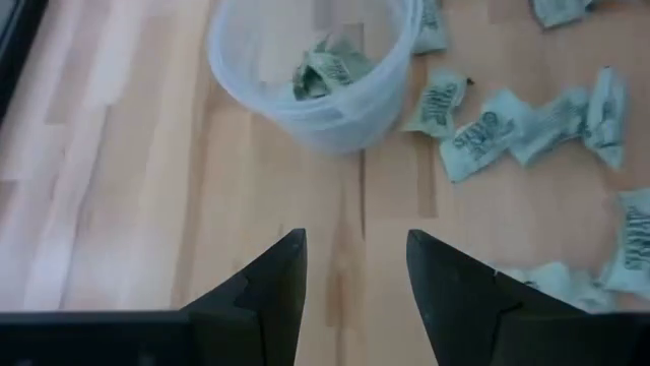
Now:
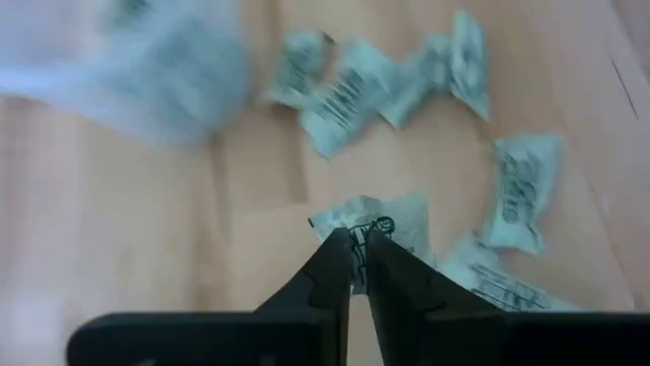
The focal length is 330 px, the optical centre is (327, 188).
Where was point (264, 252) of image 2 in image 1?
[392, 252]
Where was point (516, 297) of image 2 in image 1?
hidden
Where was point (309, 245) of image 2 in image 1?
hidden
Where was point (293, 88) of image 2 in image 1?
[432, 120]
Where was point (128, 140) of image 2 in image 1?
[291, 144]
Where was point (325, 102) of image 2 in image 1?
[463, 137]
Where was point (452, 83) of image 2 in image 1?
[585, 133]
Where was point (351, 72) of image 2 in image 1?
[491, 114]
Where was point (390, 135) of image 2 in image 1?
[517, 172]
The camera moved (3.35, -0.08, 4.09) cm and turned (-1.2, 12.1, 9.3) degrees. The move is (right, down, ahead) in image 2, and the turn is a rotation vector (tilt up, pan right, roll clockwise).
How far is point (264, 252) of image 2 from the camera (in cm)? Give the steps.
Match in image 1: (392, 252)
Lens distortion: small
With the camera's turn undone = (392, 252) rotated by (1.2, -12.1, -9.3) degrees = (330, 238)
Disparity in x = 330 - 264 = 66 px
Pixels from centre = 330 - 327 = 3 px
Depth = (focal length × move right - pixels from centre × move ahead) / disparity = (330 × 3.35 - 3 × 4.09) / 66 = (1105.5 - 12.27) / 66 = 1093.23 / 66 = 16.6 cm
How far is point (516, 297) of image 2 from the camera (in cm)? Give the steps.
Match in image 1: hidden, so can't triangulate
Estimated depth ≈ 13.9 cm
